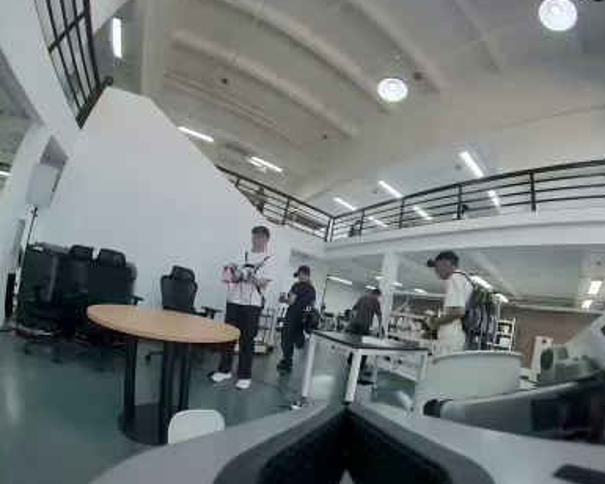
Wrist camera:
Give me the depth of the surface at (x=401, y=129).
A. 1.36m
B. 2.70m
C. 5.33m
C.

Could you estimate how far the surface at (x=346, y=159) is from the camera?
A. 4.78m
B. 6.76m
B.

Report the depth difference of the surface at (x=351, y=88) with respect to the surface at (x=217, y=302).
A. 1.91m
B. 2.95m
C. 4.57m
A.

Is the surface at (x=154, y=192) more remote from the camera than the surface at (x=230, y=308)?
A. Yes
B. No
A.

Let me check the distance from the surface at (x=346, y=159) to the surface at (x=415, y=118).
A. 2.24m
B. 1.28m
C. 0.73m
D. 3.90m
A.

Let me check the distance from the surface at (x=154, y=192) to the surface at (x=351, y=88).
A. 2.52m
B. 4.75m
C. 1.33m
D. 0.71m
B.

